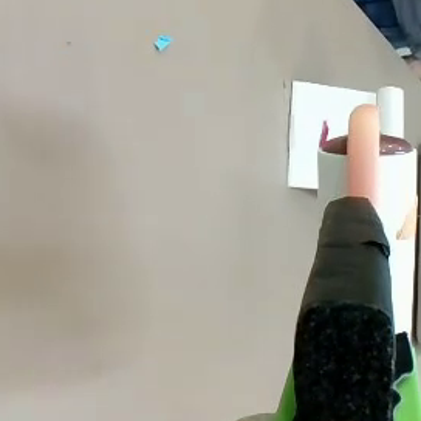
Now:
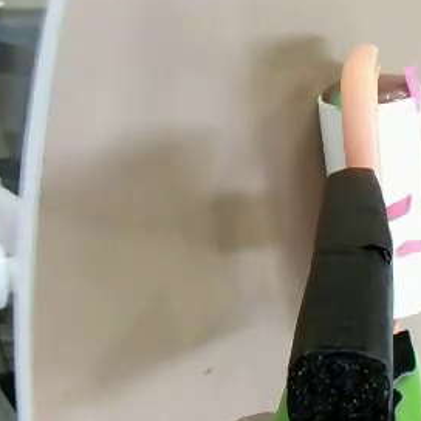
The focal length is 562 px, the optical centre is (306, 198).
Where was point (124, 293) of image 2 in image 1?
out of view
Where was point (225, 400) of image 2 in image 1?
[90, 92]
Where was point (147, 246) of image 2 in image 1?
out of view
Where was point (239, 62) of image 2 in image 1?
out of view
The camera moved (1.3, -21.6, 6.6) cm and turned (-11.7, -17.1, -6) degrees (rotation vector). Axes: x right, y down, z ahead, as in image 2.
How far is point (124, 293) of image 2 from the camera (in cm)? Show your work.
Match in image 1: out of view, so can't triangulate
Estimated depth ~ 18.8 cm
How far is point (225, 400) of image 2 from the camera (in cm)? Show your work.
Match in image 1: (90, 92)
Lens distortion: too large to triangulate
Estimated depth ~ 23.3 cm
